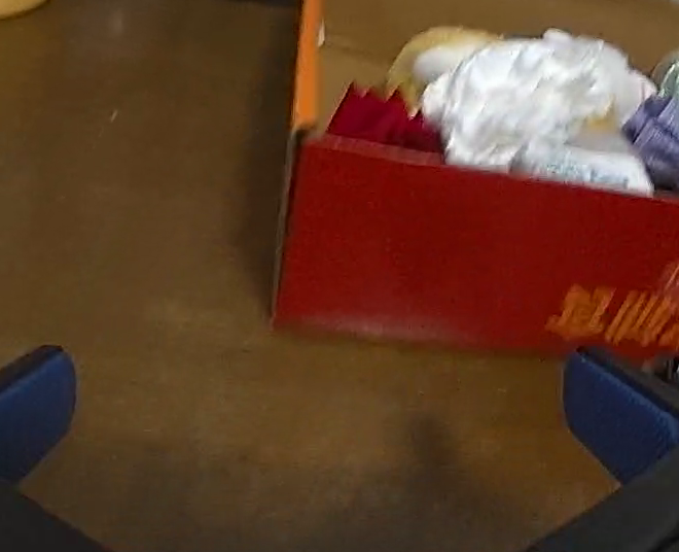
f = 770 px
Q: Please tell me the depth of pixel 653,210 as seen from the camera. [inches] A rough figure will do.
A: 8 inches
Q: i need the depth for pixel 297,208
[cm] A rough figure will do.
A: 21 centimetres
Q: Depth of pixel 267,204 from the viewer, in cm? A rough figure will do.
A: 30 centimetres
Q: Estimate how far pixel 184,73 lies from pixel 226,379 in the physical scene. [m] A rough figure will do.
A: 0.20 metres
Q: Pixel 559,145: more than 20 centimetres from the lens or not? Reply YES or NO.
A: YES
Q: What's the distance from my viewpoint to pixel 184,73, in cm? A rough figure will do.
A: 37 centimetres
